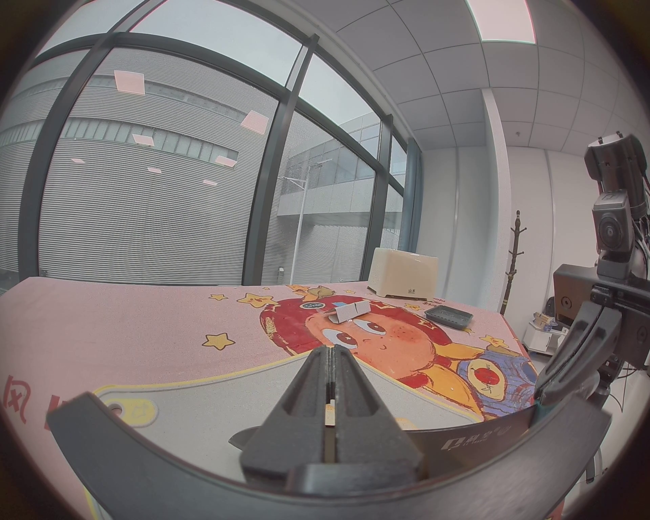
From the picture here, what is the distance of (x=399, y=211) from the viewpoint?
272.9cm

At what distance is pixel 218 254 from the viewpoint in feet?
3.327

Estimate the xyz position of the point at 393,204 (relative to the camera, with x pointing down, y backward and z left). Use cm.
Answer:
(-83.8, -254.3, -105.0)

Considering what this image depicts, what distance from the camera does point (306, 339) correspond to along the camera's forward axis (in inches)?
8.98

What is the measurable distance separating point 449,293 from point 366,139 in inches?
95.42

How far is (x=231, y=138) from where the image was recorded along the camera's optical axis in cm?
92.3

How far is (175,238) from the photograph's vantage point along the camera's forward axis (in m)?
0.821

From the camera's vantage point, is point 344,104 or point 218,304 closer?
point 218,304

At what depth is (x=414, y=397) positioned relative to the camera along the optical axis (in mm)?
130

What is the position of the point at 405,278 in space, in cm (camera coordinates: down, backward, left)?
(6.4, -54.8, -26.3)

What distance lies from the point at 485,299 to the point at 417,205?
1.742 m

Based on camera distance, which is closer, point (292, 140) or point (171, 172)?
point (171, 172)

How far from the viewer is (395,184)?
2468 millimetres

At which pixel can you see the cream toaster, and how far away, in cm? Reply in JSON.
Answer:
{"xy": [402, 272], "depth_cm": 54.7}

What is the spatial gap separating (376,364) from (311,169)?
1.482 meters

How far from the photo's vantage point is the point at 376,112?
1.897 meters

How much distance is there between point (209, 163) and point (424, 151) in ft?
10.806

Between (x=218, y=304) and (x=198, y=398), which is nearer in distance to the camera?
(x=198, y=398)

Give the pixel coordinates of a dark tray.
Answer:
(449, 315)

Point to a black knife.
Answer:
(473,440)
